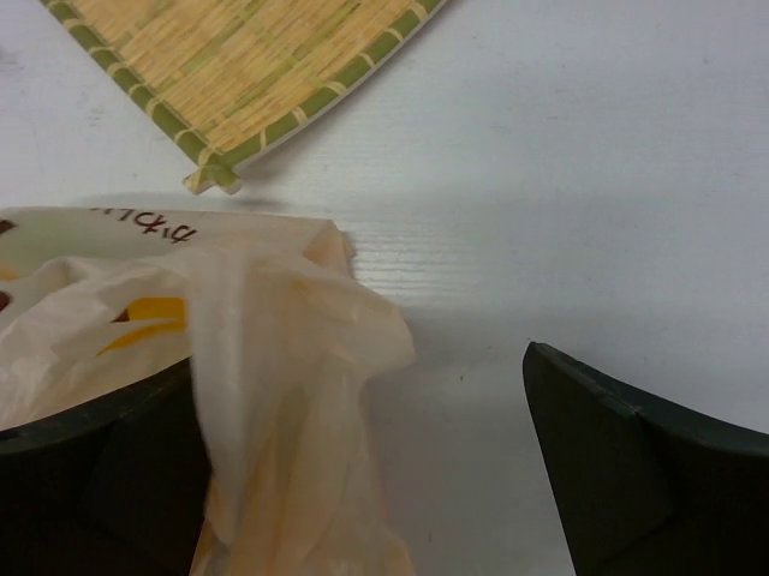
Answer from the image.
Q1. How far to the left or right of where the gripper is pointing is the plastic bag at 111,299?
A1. left 74 millimetres

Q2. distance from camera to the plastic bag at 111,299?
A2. 129 millimetres

